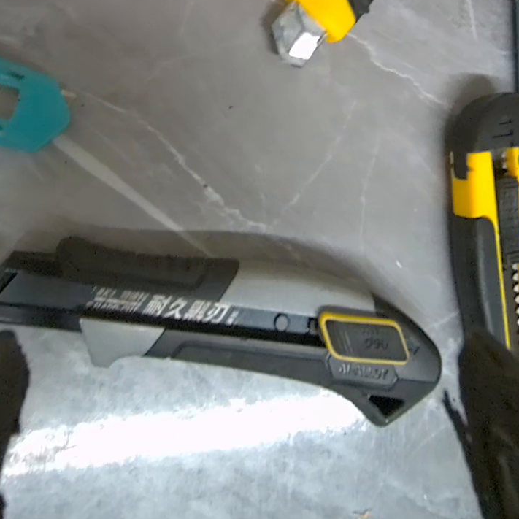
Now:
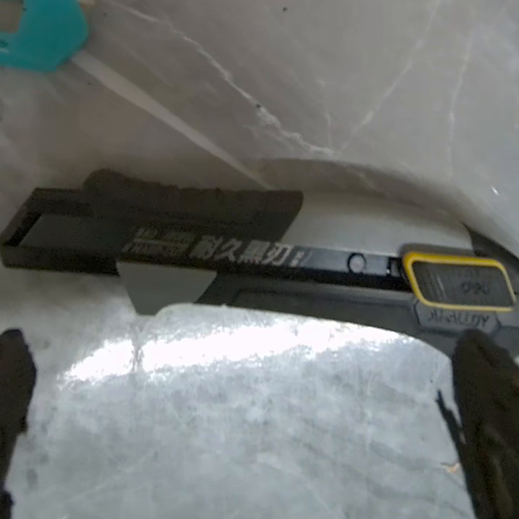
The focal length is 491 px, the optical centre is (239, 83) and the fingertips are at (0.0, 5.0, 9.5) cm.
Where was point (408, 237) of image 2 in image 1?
[324, 300]
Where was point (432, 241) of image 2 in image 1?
[343, 304]
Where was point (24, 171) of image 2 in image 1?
[3, 236]
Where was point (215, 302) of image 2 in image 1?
[160, 355]
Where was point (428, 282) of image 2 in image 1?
[337, 339]
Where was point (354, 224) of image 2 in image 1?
[280, 288]
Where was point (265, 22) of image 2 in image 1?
[214, 117]
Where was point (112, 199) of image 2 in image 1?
[79, 262]
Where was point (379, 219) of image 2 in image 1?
[301, 284]
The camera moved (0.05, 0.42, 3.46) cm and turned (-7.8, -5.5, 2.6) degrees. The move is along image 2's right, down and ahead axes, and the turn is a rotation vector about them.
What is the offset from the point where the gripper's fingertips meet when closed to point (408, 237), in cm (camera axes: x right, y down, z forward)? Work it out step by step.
Same point in image 1: (324, 300)
Lens distortion: small
With the camera's turn undone = (324, 300) rotated by (7.8, 5.5, -2.6) degrees = (376, 223)
Disparity in x = 376 − 408 = -32 px
Pixels from centre = 376 − 239 = 137 px
Depth = (focal length × move right − pixels from centre × move ahead) ÷ disparity = (491 × 0.05 − 137 × 3.46) ÷ (-32) = (24.55 − 474.02) ÷ (-32) = -449.47 ÷ (-32) = 14.0 cm
Right of the camera ≈ 4.8 cm
Down from the camera ≈ 4.1 cm
Offset = (right, down, depth) − fingertips = (4.8, 4.1, 14.0) − (0.0, 5.0, 9.5) = (4.8, -0.9, 4.5) cm
Between the fingers? no
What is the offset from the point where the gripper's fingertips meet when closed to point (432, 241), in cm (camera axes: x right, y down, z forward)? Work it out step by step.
Same point in image 1: (343, 304)
Lens distortion: small
With the camera's turn undone = (343, 304) rotated by (7.8, 5.5, -2.6) degrees = (395, 227)
Disparity in x = 395 − 432 = -37 px
Pixels from centre = 395 − 239 = 156 px
Depth = (focal length × move right − pixels from centre × move ahead) ÷ disparity = (491 × 0.05 − 156 × 3.46) ÷ (-37) = (24.55 − 539.76) ÷ (-37) = -515.21 ÷ (-37) = 13.9 cm
Right of the camera ≈ 5.5 cm
Down from the camera ≈ 4.2 cm
Offset = (right, down, depth) − fingertips = (5.5, 4.2, 13.9) − (0.0, 5.0, 9.5) = (5.5, -0.8, 4.4) cm
Between the fingers? no
